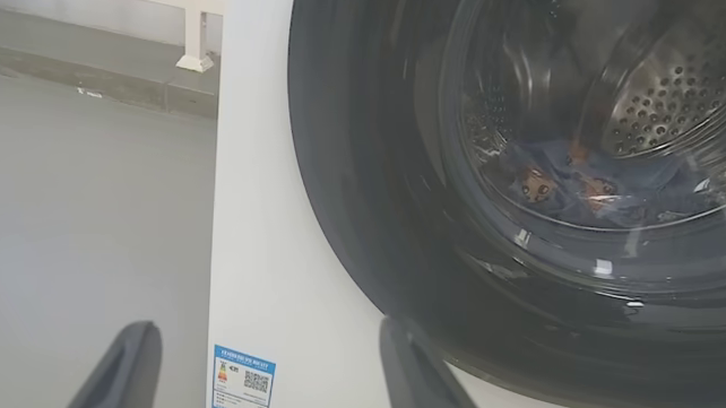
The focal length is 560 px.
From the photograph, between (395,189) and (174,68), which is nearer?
(395,189)

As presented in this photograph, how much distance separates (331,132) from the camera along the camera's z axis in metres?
0.357

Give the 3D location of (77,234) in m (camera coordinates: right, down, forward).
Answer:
(-0.454, 0.049, 0.819)

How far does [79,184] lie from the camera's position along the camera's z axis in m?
0.927

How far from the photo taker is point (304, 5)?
318 mm

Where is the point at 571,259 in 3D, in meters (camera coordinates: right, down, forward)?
(0.161, 0.044, 0.445)

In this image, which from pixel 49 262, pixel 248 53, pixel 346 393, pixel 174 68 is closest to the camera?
pixel 248 53

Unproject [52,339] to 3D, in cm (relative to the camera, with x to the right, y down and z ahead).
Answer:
(-39.6, 17.5, 64.5)

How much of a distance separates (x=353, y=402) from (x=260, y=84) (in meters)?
0.327

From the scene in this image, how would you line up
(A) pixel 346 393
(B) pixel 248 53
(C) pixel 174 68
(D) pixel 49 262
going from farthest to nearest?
(C) pixel 174 68
(D) pixel 49 262
(A) pixel 346 393
(B) pixel 248 53

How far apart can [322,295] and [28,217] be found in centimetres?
63.2

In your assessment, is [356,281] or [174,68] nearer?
[356,281]

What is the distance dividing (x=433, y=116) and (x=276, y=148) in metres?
0.113

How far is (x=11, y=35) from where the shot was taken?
3.941 feet

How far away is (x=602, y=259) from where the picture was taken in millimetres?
447

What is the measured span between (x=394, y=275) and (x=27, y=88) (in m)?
1.165

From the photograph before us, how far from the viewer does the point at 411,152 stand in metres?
0.382

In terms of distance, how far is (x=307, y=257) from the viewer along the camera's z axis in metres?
0.448

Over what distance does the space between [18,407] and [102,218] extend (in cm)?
37.0

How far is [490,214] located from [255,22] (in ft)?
0.736

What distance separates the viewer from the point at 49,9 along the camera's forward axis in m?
1.259

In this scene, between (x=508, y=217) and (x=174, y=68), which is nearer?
(x=508, y=217)

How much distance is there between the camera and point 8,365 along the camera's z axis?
602 millimetres
